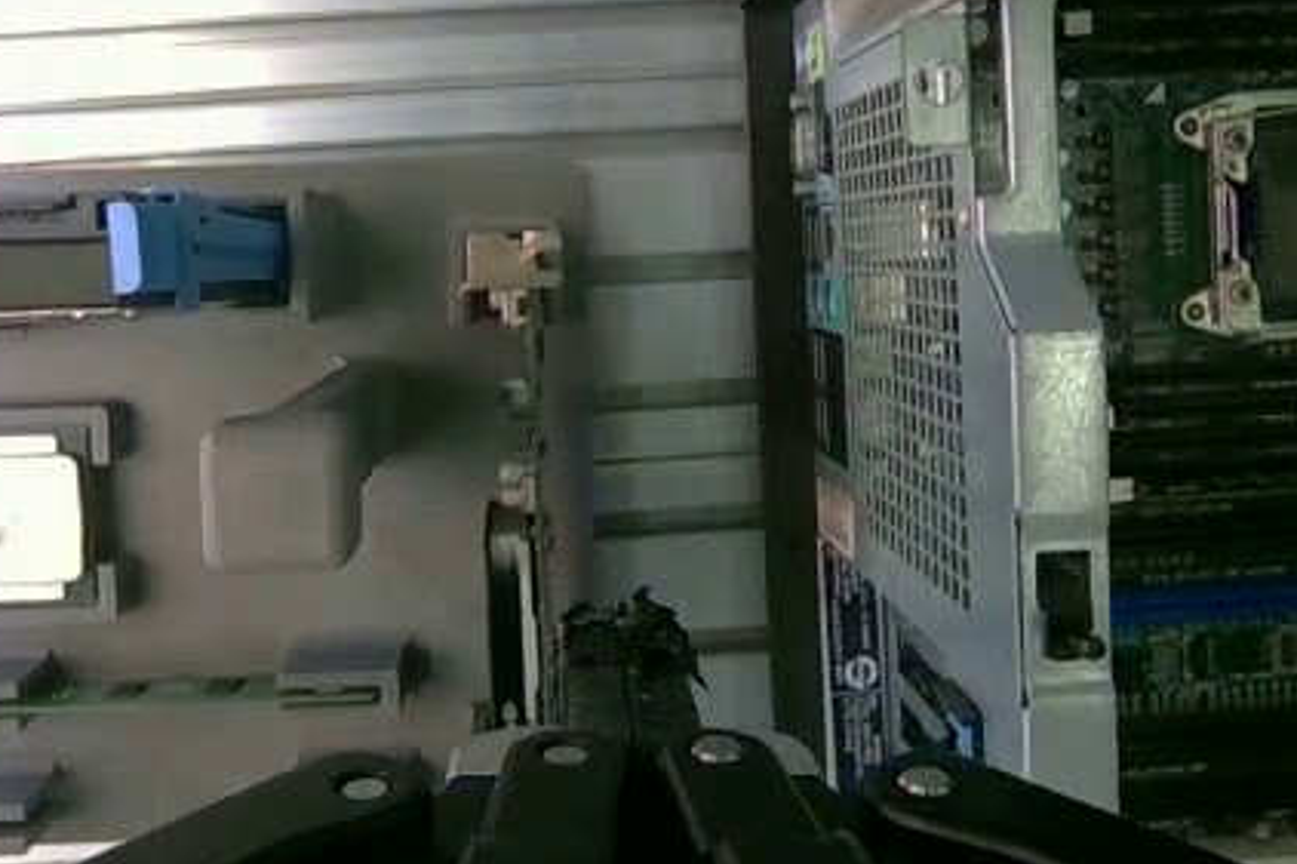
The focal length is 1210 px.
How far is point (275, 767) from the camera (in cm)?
37.5
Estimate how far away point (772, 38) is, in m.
0.358
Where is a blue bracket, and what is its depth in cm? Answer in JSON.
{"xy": [182, 247], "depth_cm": 22.5}
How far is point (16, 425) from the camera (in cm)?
35.7
